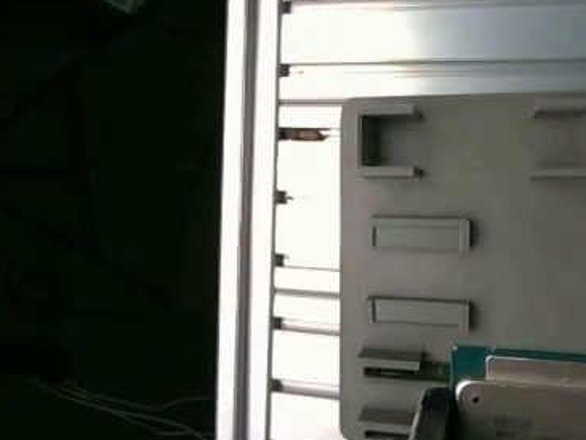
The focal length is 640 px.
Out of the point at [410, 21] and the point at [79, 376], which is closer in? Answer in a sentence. For the point at [410, 21] versus the point at [79, 376], closer to the camera is the point at [410, 21].
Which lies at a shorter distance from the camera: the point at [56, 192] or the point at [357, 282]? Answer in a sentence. Looking at the point at [56, 192] and the point at [357, 282], what sits nearer the lens is the point at [357, 282].
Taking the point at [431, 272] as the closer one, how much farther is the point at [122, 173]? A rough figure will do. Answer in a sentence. The difference in camera distance, the point at [122, 173] minus the point at [431, 272], is 0.9 metres.
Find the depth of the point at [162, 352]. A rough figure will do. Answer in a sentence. Looking through the camera, the point at [162, 352] is about 1.3 metres away.
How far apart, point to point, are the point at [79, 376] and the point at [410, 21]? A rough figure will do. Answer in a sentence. The Euclidean distance from the point at [79, 376] to the point at [410, 21] measures 1.2 metres.
